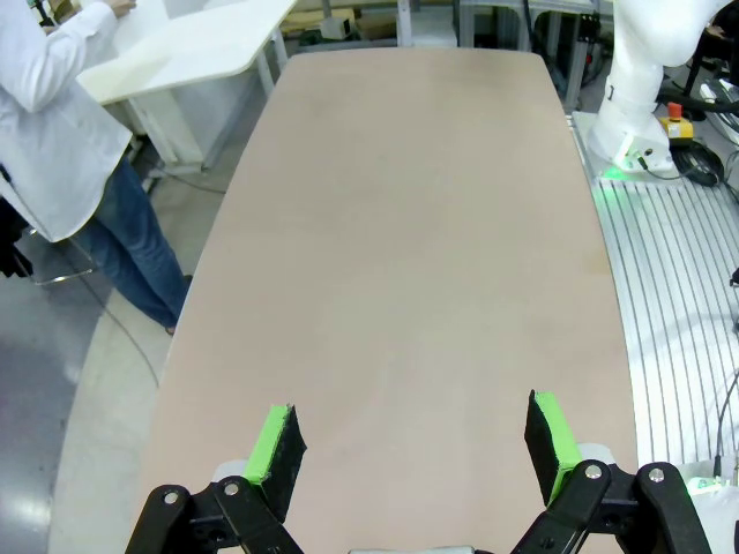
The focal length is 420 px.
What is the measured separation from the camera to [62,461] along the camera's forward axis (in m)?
1.304

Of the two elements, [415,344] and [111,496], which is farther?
[111,496]

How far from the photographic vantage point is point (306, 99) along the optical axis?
0.804 metres

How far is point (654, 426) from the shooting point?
1.709 ft

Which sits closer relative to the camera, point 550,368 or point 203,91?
point 550,368

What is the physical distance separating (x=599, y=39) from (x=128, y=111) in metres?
2.706

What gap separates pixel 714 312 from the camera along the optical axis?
23.50 inches

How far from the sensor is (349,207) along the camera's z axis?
62.6 cm

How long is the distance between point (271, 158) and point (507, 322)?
0.491 m

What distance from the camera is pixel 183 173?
7.000 feet

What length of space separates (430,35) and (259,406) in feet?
7.180

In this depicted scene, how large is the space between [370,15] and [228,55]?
291.1 cm

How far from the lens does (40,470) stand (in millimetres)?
1280

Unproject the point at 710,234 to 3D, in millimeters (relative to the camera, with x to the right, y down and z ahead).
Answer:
(737, -107, 689)

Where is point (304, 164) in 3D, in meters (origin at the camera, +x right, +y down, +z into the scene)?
(-0.114, -0.206, 0.692)

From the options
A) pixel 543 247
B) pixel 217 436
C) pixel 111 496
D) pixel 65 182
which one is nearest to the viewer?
pixel 217 436

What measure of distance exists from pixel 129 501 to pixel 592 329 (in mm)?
1569

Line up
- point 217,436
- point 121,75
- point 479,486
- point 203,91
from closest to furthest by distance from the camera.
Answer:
1. point 479,486
2. point 217,436
3. point 121,75
4. point 203,91

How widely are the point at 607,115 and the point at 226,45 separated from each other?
1057 mm

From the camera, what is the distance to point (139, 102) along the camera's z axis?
5.812ft

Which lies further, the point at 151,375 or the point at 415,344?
the point at 151,375

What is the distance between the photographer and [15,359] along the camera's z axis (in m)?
1.596

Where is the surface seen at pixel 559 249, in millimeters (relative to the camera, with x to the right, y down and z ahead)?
(264, -48, 545)
